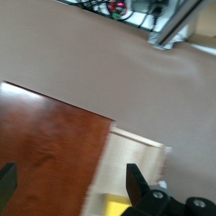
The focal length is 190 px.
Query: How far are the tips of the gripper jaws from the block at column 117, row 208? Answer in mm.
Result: 332 millimetres.
